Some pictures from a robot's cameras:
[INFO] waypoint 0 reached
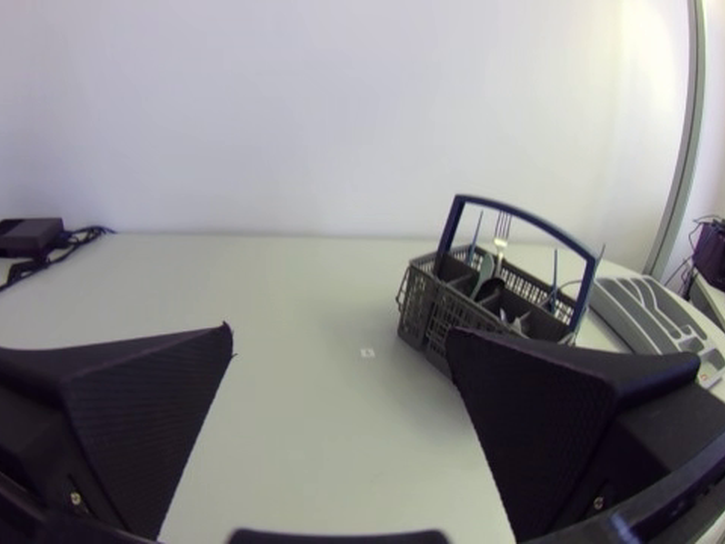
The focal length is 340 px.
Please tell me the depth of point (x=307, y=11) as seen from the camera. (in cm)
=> That's 52.2 cm.
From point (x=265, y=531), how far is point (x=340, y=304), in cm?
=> That's roughly 37.2 cm.
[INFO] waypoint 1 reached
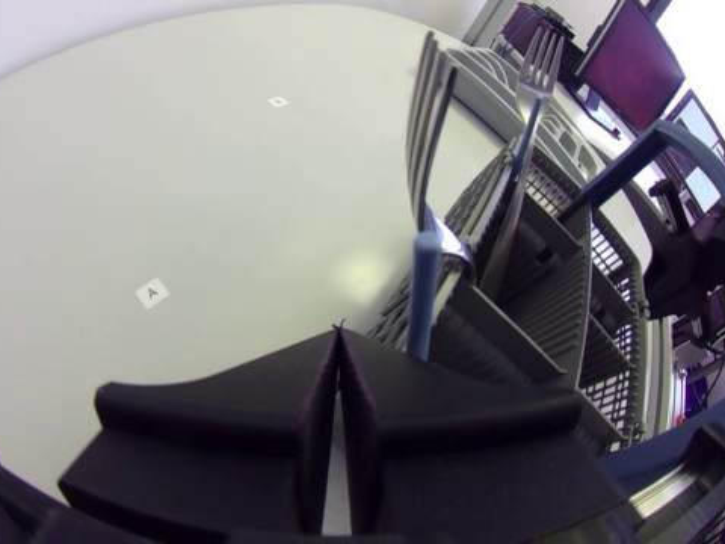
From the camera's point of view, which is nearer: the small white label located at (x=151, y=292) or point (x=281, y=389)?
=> Pretty sure it's point (x=281, y=389).
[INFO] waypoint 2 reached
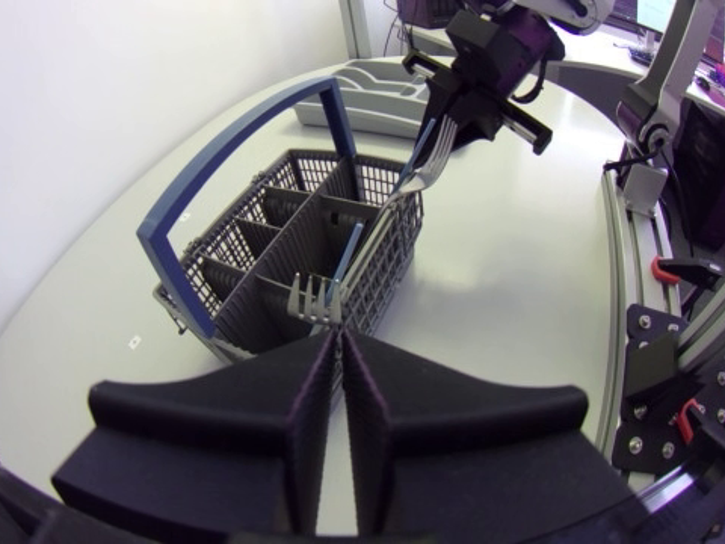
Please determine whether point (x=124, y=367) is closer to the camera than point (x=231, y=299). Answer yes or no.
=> No
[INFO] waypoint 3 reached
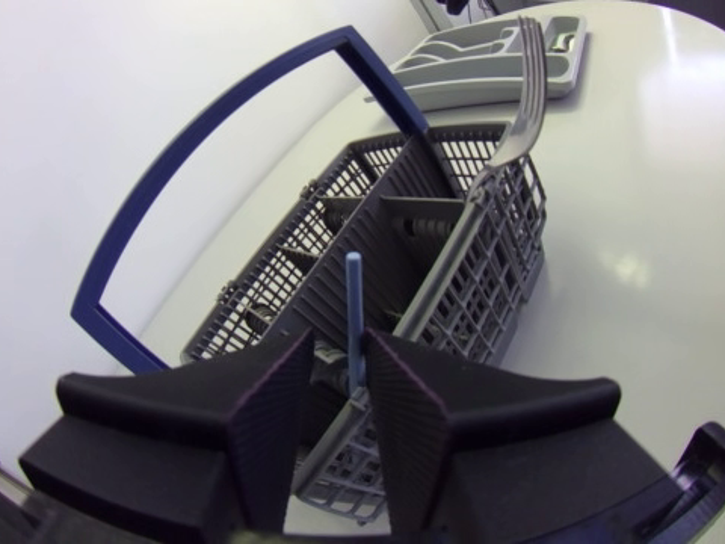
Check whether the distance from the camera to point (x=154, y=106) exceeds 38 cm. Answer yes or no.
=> Yes
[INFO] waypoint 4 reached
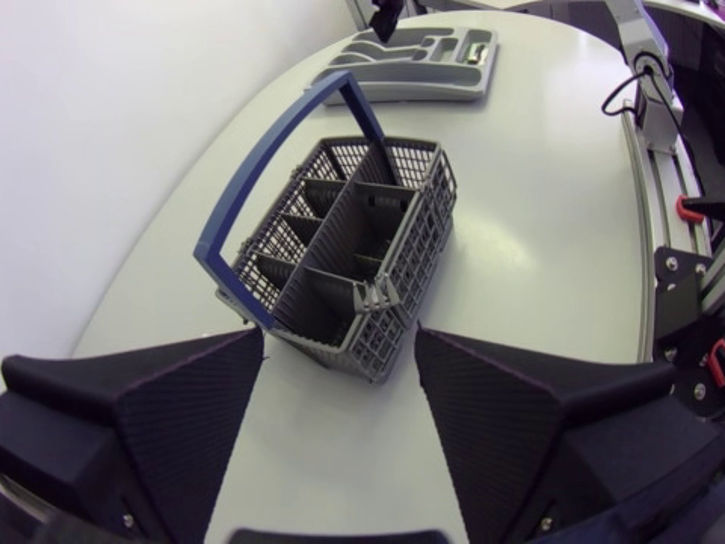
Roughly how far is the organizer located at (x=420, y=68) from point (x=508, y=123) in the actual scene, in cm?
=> It's about 21.0 cm.
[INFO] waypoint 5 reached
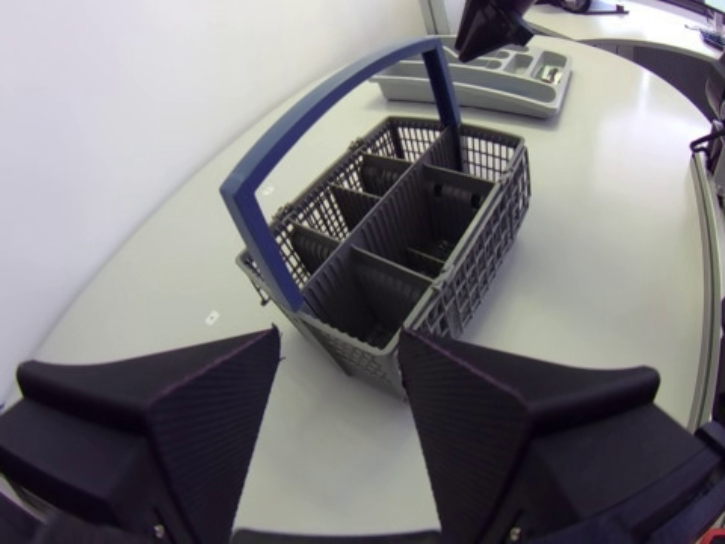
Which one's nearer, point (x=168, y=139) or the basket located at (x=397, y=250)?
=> That would be the basket located at (x=397, y=250).
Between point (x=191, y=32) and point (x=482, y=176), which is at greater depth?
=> Point (x=191, y=32), by depth.
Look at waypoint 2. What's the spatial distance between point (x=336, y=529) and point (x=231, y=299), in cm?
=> About 20.5 cm, straight-line.
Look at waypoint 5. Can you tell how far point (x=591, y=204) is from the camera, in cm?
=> About 33.3 cm.
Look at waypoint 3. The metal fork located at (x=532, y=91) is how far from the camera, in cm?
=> Depth: 11.5 cm.
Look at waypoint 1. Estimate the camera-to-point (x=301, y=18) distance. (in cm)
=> About 45.5 cm from the camera.
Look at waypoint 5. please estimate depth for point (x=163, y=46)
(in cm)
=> 49.5 cm.
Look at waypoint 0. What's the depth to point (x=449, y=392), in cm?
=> I'd estimate 40.8 cm.
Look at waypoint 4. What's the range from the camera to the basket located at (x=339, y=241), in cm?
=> I'd say 32.2 cm.
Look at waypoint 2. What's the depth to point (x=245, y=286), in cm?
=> Close to 24.6 cm.
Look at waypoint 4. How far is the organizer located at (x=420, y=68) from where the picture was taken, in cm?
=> The depth is 54.9 cm.
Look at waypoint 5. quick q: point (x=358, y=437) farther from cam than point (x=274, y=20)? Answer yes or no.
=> No
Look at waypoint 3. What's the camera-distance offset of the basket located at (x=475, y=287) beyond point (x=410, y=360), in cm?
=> Estimated 9.0 cm.
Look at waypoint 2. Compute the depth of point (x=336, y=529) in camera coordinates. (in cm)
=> The depth is 22.0 cm.
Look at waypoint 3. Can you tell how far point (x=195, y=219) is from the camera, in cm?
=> Roughly 66.5 cm from the viewpoint.
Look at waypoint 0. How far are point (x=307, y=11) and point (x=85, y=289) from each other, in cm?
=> Estimated: 67.4 cm.
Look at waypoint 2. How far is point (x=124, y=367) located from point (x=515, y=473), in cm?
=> Just about 43.8 cm.
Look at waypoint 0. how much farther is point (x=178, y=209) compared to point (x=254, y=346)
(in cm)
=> Just about 24.0 cm.
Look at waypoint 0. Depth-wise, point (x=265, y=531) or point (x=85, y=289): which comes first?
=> Point (x=265, y=531), by the look of it.
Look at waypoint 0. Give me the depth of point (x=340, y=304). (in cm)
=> It's about 55.2 cm away.
